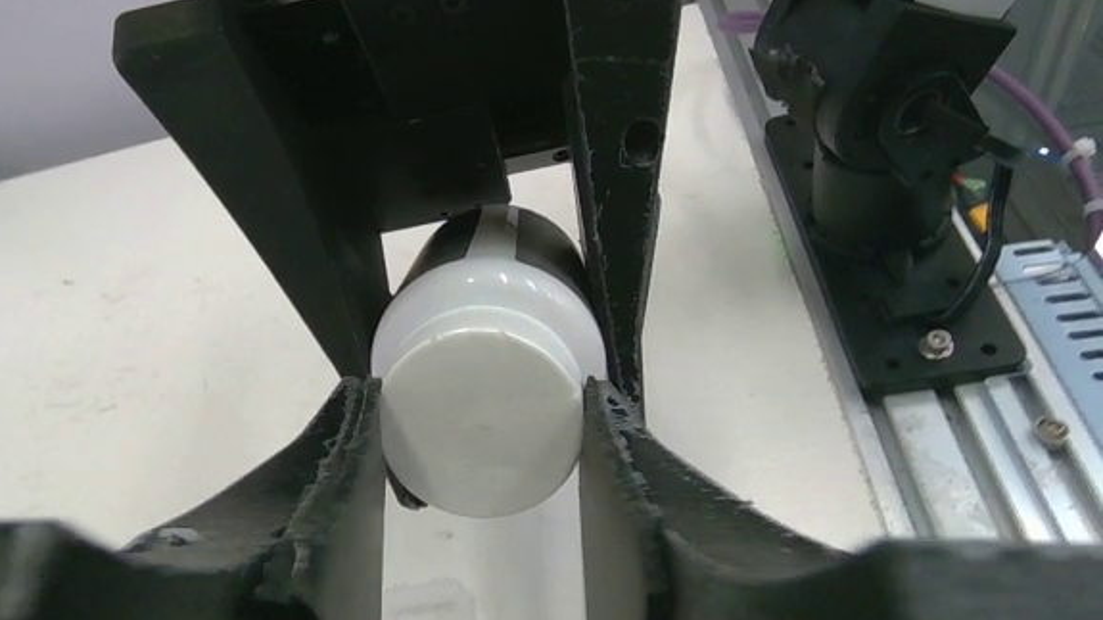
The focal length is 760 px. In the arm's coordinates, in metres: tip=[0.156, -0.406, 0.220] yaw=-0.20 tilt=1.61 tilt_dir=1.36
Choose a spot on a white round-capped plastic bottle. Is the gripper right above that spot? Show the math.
White round-capped plastic bottle: at (486, 340)
Going straight down, the gripper lands at: (490, 400)
Gap right in the picture ≈ 0.005 m
Gap up in the picture ≈ -0.002 m
Picture right, in the arm's axes = (cos(yaw), sin(yaw)) = (cos(-0.20), sin(-0.20)) = (0.980, -0.199)
Picture up, in the arm's axes = (-sin(yaw), cos(yaw)) = (0.199, 0.980)
Move = gap right · picture right + gap up · picture up = 0.005 · (0.980, -0.199) + (-0.002) · (0.199, 0.980) = (0.005, -0.003) m
New position = tip + move = (0.156, -0.406) + (0.005, -0.003) = (0.161, -0.409) m
Distance to move = √(0.005² + (-0.003)²) = 0.006 m
Lined up (within 0.02 m)? 0.006 < 0.02, so yes
